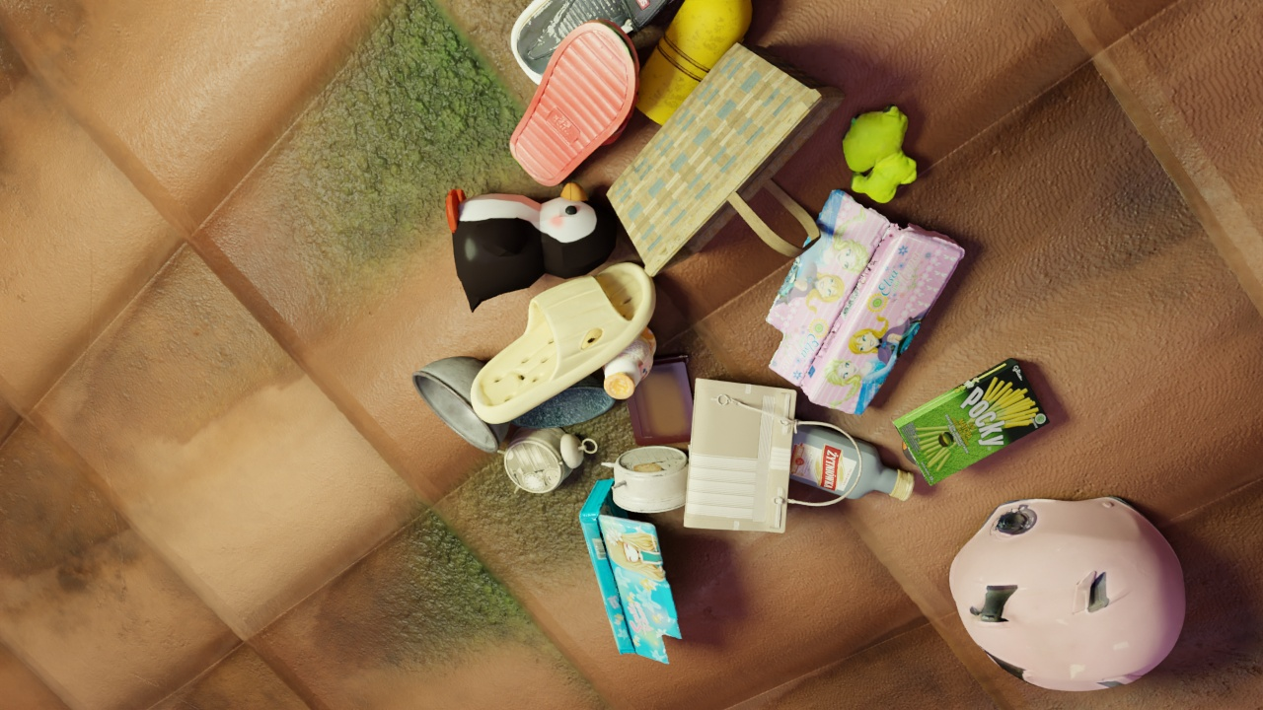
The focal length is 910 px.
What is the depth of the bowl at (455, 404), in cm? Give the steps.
Endpoints: (449, 357), (489, 453)
True size ≈ 13.3 cm
Size in pixels = √((489 − 449)² + (453 − 357)²) = 104 px
Depth = focal length × true size / size in pixels = 910 × 13.3 / 104 = 116.4 cm
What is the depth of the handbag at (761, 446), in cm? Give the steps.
Endpoints: (685, 492), (846, 492)
True size ≈ 18.9 cm
Size in pixels = 846 − 685 = 161 px
Depth = focal length × true size / size in pixels = 910 × 18.9 / 161 = 106.8 cm
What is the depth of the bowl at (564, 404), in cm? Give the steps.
Endpoints: (516, 426), (598, 379)
True size ≈ 11.9 cm
Size in pixels = √((598 − 516)² + (426 − 379)²) = 95 px
Depth = focal length × true size / size in pixels = 910 × 11.9 / 95 = 114.0 cm
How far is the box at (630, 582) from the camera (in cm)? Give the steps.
Endpoints: (605, 479), (655, 661)
True size ≈ 24.6 cm
Size in pixels = √((655 − 605)² + (661 − 479)²) = 189 px
Depth = focal length × true size / size in pixels = 910 × 24.6 / 189 = 118.4 cm
